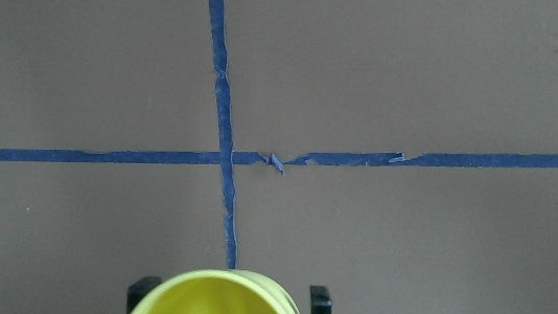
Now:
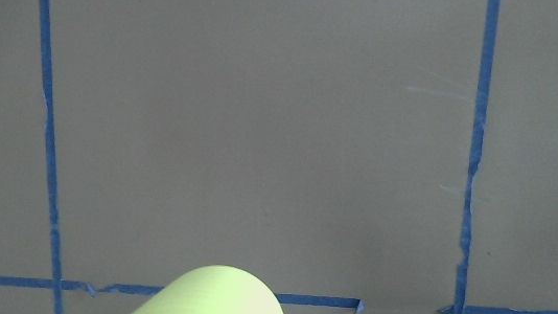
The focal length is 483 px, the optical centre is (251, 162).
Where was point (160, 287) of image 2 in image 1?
[376, 154]
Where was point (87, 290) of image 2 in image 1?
[269, 164]
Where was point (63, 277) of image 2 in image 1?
[234, 148]
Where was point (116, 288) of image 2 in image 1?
[311, 159]
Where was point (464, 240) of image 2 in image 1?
out of view
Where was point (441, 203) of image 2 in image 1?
out of view
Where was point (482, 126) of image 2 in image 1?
out of view
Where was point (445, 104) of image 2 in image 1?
out of view
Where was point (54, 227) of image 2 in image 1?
[221, 76]
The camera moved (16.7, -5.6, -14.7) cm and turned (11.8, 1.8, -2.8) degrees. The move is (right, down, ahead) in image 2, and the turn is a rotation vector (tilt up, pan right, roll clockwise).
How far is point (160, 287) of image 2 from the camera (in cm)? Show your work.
Match in image 1: (376, 154)
Lens distortion: small
Without the rotation = (376, 154) rotated by (-11.8, -1.8, 2.8) degrees = (360, 260)
Disparity in x = 360 - 160 = 200 px
Pixels from centre = 360 - 251 = 109 px
Depth = (focal length * move right - pixels from centre * move ahead) / disparity = (483 * 16.7 - 109 * (-14.7)) / 200 = (8066.1 - (-1602.3)) / 200 = 9668.4 / 200 = 48.3 cm
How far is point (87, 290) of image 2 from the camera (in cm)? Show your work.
Match in image 1: (269, 164)
Lens distortion: small
Without the rotation = (269, 164) rotated by (-11.8, -1.8, 2.8) degrees = (251, 265)
Disparity in x = 251 - 87 = 164 px
Pixels from centre = 251 - 251 = 0 px
Depth = (focal length * move right - pixels from centre * move ahead) / disparity = (483 * 16.7 - 0 * (-14.7)) / 164 = (8066.1 - 0) / 164 = 8066.1 / 164 = 49.2 cm
